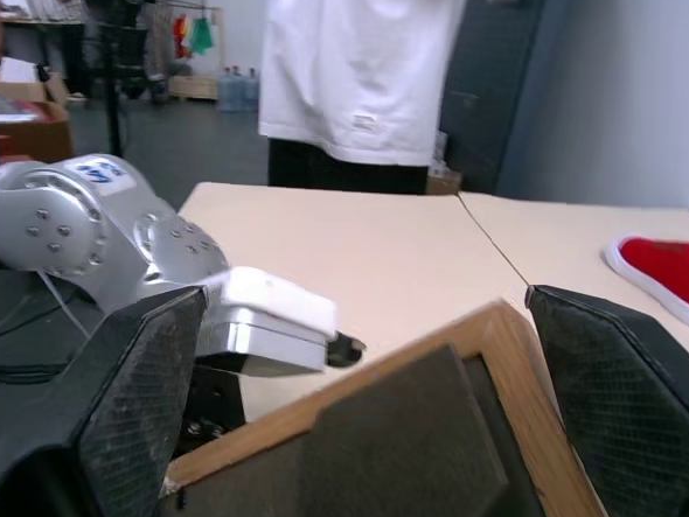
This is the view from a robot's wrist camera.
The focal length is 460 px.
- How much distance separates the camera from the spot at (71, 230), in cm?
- It's 20.5 cm away.
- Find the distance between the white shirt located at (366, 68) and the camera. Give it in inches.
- Depth: 31.5 in.
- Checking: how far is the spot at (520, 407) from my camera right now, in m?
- I'd estimate 0.091 m.
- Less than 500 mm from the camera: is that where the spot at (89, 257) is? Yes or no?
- yes
